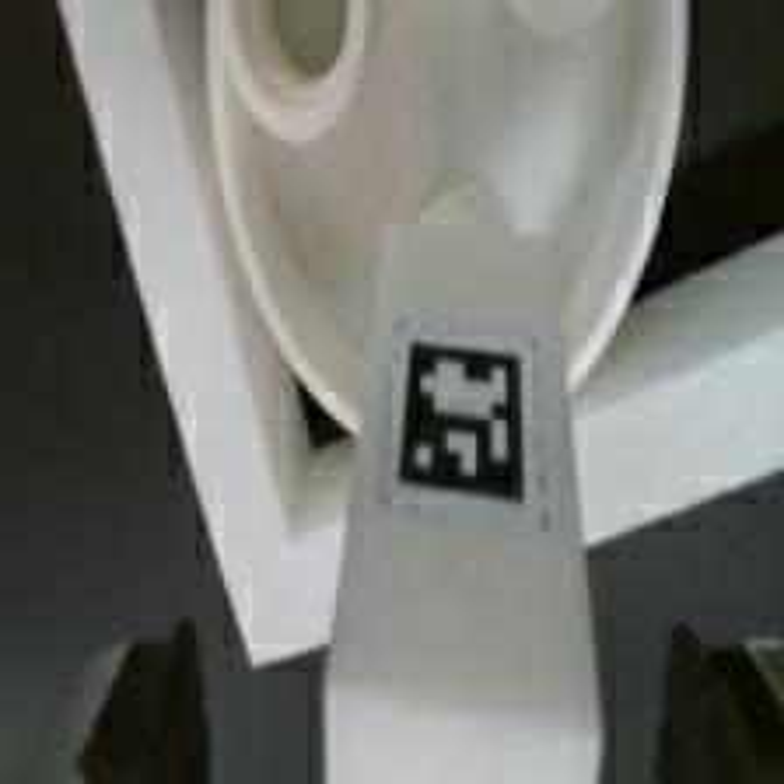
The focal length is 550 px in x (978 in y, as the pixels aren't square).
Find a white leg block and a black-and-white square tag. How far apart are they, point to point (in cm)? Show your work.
White leg block: at (456, 561), depth ≈ 8.1 cm
Black-and-white square tag: at (456, 421), depth ≈ 9.3 cm
Gap in the image plane ≈ 1.1 cm
Depth gap = 9.3 - 8.1 = 1.2 cm
Total distance = √(gap in the image plane² + depth gap²) = √(1.1² + 1.2²) = 1.6 cm
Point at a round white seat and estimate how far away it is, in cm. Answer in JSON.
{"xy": [561, 176], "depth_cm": 14.0}
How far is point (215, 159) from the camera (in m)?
0.14
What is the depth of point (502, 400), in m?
0.10
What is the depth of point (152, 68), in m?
0.12
